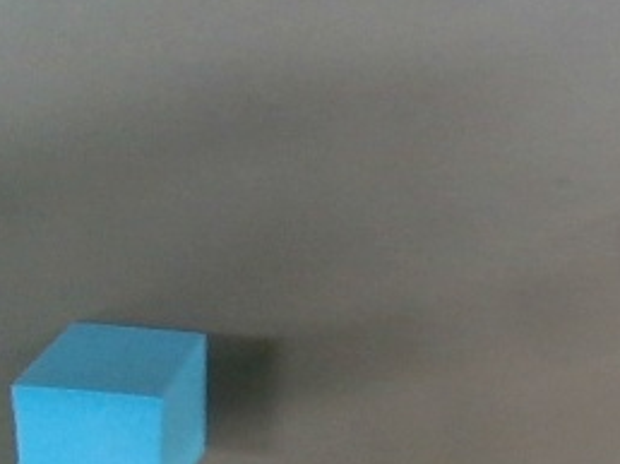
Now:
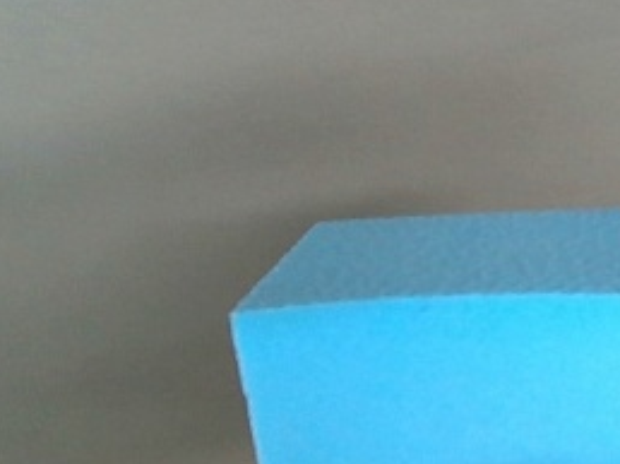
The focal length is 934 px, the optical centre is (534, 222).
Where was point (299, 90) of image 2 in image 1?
[283, 43]
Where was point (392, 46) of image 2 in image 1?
[362, 2]
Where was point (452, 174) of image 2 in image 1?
[419, 110]
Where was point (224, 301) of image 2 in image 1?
[225, 233]
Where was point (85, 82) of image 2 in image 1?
[94, 44]
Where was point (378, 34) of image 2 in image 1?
out of view
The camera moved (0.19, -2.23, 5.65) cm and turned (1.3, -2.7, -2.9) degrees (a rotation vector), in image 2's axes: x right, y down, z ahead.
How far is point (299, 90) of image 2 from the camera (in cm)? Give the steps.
Match in image 1: (283, 43)
Lens distortion: small
With the camera's turn undone = (283, 43) rotated by (-1.3, 2.7, 2.9) degrees = (339, 56)
Shift in x = 339 − 299 = 40 px
Pixels from centre = 339 − 534 = -195 px
Depth = (focal length × move right − pixels from centre × move ahead) / shift = (934 × 0.19 − (-195) × 5.65) / 40 = (177.46 − (-1101.75)) / 40 = 1279.21 / 40 = 32.0 cm
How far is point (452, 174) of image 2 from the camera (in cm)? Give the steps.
Match in image 1: (419, 110)
Lens distortion: small
With the camera's turn undone = (419, 110) rotated by (-1.3, 2.7, 2.9) degrees = (469, 127)
Shift in y = 127 − 174 = -47 px
Pixels from centre = 127 − 222 = -95 px
Depth = (focal length × move down − pixels from centre × move ahead) / shift = (934 × (-2.23) − (-95) × 5.65) / (-47) = (-2082.82 − (-536.75)) / (-47) = -1546.07 / (-47) = 32.9 cm
